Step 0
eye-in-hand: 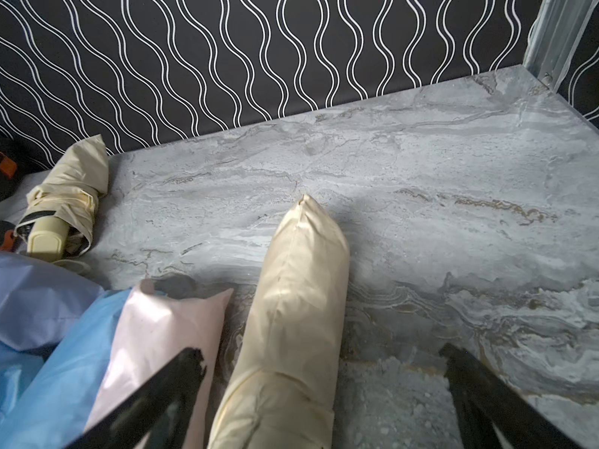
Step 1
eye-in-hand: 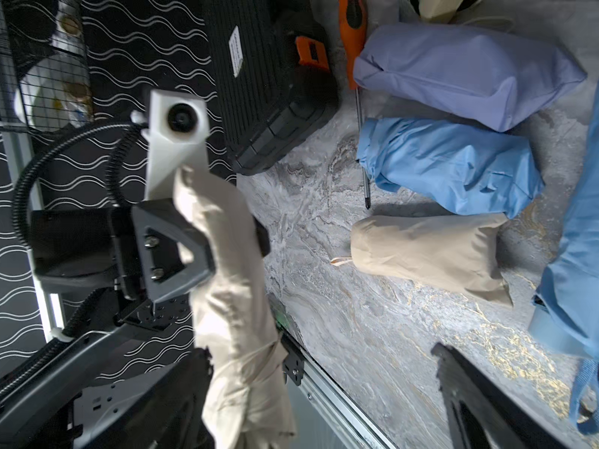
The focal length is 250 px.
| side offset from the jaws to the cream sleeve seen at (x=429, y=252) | Right by 4in |
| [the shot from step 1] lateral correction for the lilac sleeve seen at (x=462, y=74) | Right by 4in |
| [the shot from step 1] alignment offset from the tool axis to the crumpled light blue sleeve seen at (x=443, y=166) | Right by 4in; up by 1in |
